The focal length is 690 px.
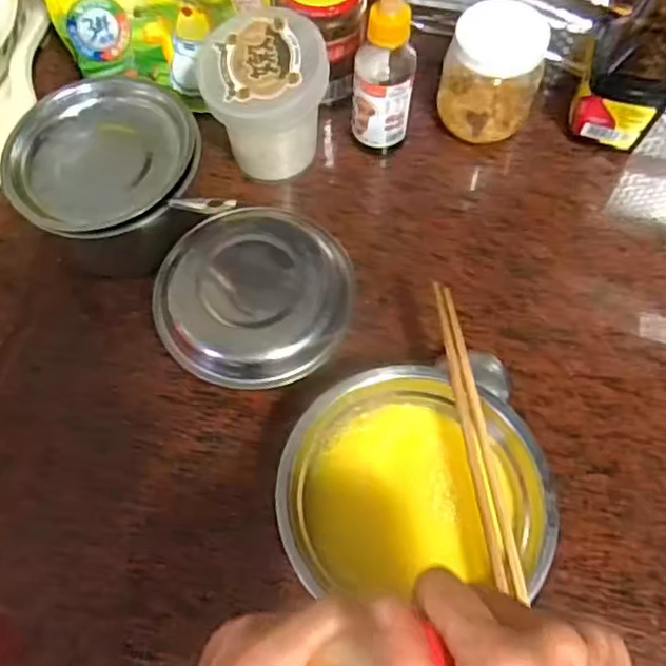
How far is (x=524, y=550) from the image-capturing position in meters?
0.440

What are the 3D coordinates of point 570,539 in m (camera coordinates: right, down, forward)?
(0.163, 0.142, 0.495)

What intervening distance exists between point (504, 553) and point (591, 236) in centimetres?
29.1

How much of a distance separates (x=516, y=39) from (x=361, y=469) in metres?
0.366

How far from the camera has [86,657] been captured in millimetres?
461

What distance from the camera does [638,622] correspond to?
476 millimetres

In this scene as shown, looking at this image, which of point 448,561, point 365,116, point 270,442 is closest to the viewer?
point 448,561

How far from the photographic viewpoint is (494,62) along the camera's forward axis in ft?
1.865

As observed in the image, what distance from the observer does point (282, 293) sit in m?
0.509

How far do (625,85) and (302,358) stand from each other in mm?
344

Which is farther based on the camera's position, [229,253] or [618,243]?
[618,243]

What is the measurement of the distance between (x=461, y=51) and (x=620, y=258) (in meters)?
0.216

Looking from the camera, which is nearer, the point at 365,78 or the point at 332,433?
the point at 332,433

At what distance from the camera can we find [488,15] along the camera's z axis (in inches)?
21.96

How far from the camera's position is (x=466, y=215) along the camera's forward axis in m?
0.602

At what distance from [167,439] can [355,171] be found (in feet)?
0.961

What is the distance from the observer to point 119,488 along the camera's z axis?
0.504m

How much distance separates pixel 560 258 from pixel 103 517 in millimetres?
419

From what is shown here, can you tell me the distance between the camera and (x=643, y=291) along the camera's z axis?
0.573m

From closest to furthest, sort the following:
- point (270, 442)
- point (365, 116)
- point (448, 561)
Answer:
1. point (448, 561)
2. point (270, 442)
3. point (365, 116)

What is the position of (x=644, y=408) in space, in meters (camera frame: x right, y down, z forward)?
(0.231, 0.056, 0.535)

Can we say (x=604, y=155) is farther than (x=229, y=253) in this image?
Yes

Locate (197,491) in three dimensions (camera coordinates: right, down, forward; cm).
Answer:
(-10.0, 11.6, 50.2)
